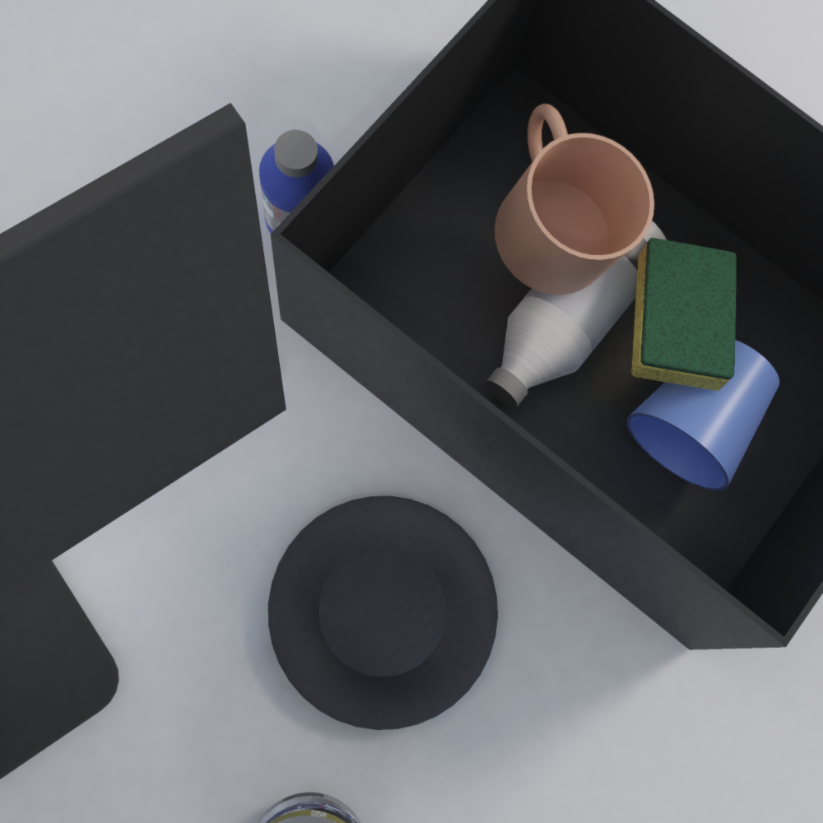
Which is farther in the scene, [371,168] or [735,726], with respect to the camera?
[735,726]

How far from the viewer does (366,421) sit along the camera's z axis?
81.2 cm

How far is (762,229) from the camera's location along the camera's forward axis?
2.755 ft

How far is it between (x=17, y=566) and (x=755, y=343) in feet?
1.89

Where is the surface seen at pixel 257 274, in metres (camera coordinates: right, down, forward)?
(-0.062, -0.055, 0.428)

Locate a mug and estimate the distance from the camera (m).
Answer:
(573, 207), 0.783 m

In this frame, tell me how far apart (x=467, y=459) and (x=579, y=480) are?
6.11 inches

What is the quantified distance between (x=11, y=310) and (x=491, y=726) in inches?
21.46

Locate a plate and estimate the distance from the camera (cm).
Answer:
[383,612], 77.7 cm

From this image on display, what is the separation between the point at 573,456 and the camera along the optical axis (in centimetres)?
81.7

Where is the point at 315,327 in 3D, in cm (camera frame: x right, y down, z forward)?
(-7.0, -6.1, 77.2)

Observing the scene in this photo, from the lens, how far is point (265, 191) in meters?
0.77

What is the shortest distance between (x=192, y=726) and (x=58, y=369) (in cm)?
43.6

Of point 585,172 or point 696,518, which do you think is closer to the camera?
point 585,172

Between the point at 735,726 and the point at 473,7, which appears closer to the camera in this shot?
the point at 735,726

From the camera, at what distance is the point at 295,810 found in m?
0.68

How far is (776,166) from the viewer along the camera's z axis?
768mm

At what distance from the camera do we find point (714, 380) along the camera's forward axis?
0.74 meters

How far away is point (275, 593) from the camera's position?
0.76 m
